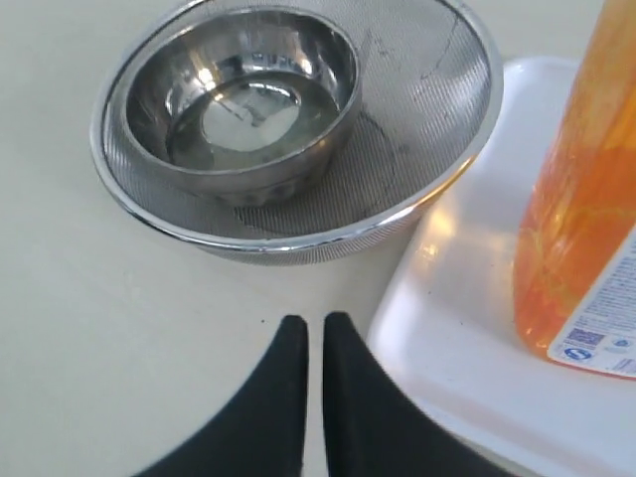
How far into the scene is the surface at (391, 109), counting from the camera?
The camera is 13.0 in from the surface at (391, 109).
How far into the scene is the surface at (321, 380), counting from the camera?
The camera is 4.0 in from the surface at (321, 380).
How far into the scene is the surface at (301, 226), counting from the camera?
The camera is 11.6 in from the surface at (301, 226).
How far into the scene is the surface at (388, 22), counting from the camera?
The camera is 12.8 in from the surface at (388, 22).
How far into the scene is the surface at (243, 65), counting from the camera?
The camera is 13.1 in from the surface at (243, 65).
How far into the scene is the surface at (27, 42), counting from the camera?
The camera is 18.4 in from the surface at (27, 42).
